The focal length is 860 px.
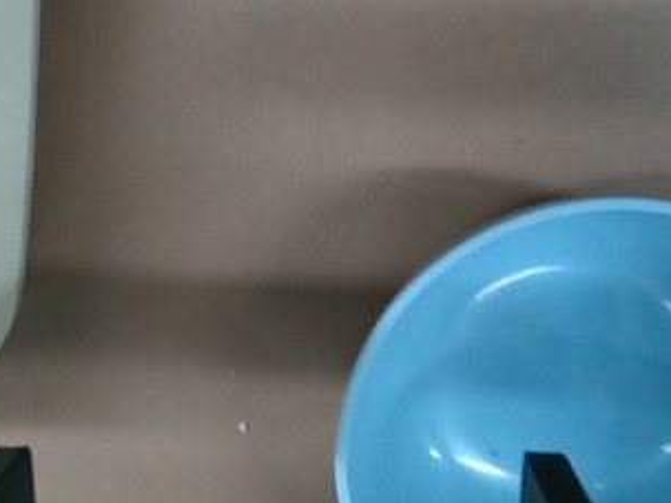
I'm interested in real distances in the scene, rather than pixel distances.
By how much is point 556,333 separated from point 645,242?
42mm

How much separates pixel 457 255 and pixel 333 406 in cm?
8.2

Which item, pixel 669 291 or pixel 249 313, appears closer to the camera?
pixel 669 291

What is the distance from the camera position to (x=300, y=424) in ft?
0.902

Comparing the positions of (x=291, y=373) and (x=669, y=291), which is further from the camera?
(x=291, y=373)

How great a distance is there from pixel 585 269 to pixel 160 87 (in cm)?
13.2

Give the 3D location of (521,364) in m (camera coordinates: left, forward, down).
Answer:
(-0.055, 0.257, 0.033)

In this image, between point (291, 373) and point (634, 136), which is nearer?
point (634, 136)

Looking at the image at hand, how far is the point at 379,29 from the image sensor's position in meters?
0.241

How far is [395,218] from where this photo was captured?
0.257 metres

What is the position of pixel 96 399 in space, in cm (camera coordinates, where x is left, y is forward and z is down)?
(7.5, 27.3, 4.6)

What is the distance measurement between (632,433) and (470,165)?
94 millimetres

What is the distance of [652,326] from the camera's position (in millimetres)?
252

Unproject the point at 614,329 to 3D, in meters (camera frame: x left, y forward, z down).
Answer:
(-0.081, 0.252, 0.022)

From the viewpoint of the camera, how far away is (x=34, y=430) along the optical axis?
0.276 meters

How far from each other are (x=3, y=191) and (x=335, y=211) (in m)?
0.094

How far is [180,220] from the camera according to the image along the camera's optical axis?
0.844 feet

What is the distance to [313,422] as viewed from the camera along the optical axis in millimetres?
275

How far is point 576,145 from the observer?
0.250m

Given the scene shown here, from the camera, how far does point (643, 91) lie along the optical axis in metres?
0.245

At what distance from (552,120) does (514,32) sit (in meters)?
0.028
